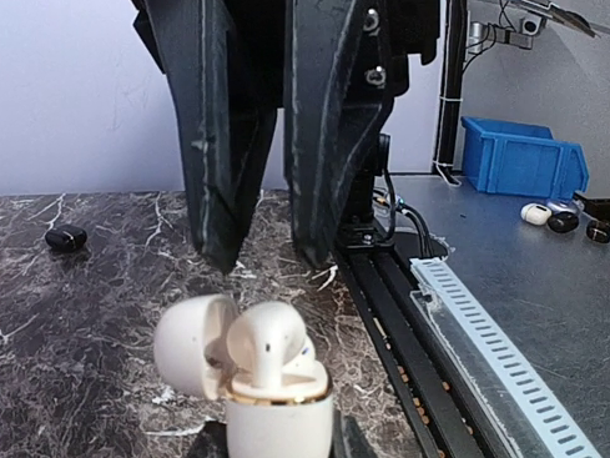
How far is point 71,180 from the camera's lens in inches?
28.15

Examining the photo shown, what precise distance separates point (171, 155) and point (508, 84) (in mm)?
818

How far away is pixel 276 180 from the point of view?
77.2cm

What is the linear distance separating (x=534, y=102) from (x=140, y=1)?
1.122 m

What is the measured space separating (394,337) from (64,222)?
1.531 ft

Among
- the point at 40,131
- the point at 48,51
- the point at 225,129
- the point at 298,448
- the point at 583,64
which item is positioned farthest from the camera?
the point at 583,64

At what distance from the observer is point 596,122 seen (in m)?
1.055

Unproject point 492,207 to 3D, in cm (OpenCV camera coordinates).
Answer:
(31.0, -3.3, 66.4)

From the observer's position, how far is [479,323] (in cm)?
37.8

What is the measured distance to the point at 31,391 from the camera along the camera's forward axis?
0.264 m

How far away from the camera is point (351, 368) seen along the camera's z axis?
0.328m

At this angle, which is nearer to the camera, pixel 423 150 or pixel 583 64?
pixel 423 150

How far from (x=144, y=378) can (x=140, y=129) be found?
52.4 centimetres

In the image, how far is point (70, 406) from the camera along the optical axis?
259 millimetres

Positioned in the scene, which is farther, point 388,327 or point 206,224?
point 388,327

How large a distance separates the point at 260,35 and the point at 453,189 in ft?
2.223

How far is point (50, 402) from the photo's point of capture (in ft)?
0.844

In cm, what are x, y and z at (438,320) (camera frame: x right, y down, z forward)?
(12.6, 8.6, 38.6)

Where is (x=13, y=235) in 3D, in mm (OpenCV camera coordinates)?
(-400, 13, 494)

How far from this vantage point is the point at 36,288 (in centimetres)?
38.8

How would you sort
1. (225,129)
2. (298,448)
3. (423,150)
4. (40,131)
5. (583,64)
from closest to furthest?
1. (298,448)
2. (225,129)
3. (40,131)
4. (423,150)
5. (583,64)

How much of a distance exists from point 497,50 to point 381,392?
92.2 cm

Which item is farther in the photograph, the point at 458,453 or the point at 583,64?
the point at 583,64
